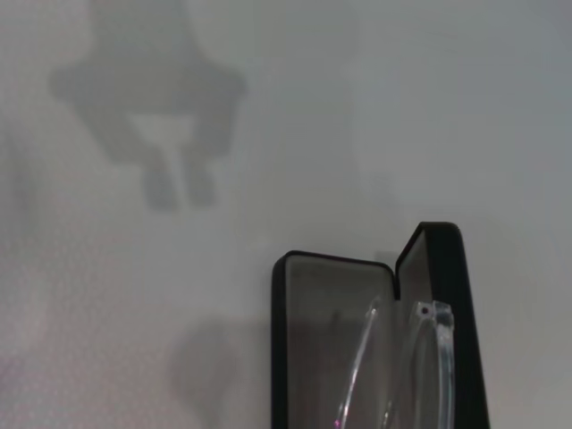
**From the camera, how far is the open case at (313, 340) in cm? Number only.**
25.0

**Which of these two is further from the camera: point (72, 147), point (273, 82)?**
point (273, 82)

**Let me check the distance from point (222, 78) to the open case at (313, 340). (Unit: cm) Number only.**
15.0

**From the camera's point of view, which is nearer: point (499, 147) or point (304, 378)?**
point (304, 378)

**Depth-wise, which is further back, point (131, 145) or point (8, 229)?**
point (131, 145)

